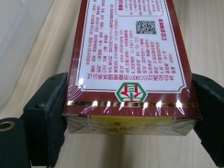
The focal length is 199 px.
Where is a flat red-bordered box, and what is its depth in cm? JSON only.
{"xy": [128, 38], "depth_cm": 9.0}
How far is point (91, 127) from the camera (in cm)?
8.1
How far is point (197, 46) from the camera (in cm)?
20.4
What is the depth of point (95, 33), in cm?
9.3
